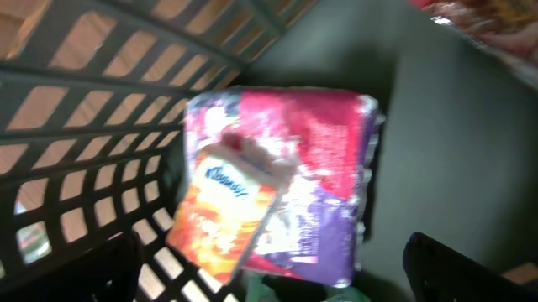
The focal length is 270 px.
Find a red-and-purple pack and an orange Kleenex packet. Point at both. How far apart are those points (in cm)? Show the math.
Red-and-purple pack: pixel (319, 159), depth ≈ 16.8 cm
Orange Kleenex packet: pixel (224, 213), depth ≈ 16.3 cm
Gap across the image ≈ 6.6 cm
Depth gap = 16.8 − 16.3 = 0.5 cm
Total distance = √(gap across the image² + depth gap²) = √(6.6² + 0.5²) = 6.6 cm
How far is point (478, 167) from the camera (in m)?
0.193
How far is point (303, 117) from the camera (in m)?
0.165
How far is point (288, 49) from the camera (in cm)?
21.0
